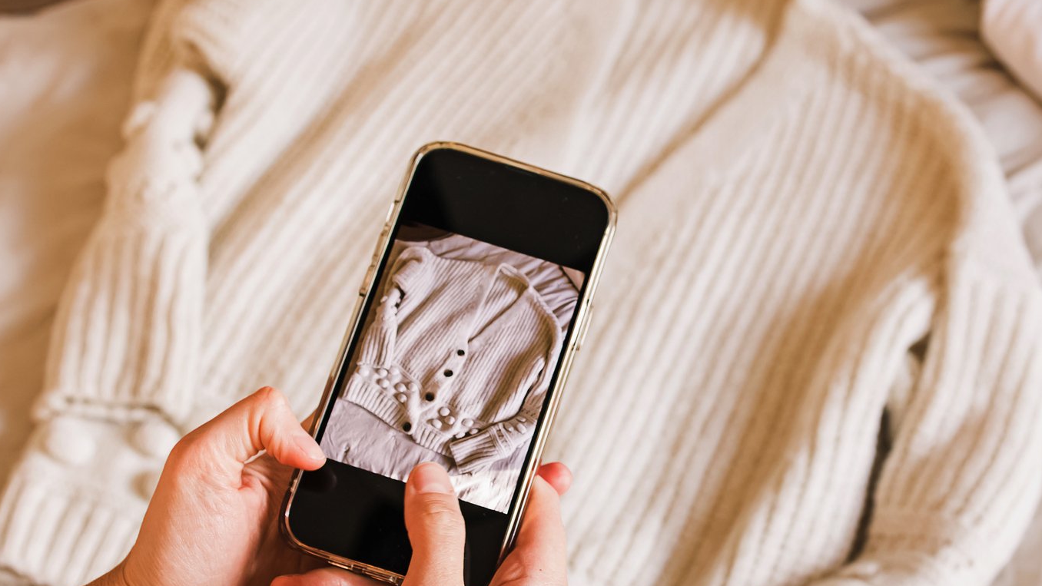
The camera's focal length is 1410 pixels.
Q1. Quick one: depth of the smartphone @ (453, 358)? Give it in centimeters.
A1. roughly 50.5 cm

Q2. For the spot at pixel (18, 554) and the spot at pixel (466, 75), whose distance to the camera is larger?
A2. the spot at pixel (466, 75)

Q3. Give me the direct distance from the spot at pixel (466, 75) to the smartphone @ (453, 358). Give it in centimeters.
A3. roughly 26.5 cm

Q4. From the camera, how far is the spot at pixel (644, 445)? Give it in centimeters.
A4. roughly 64.2 cm

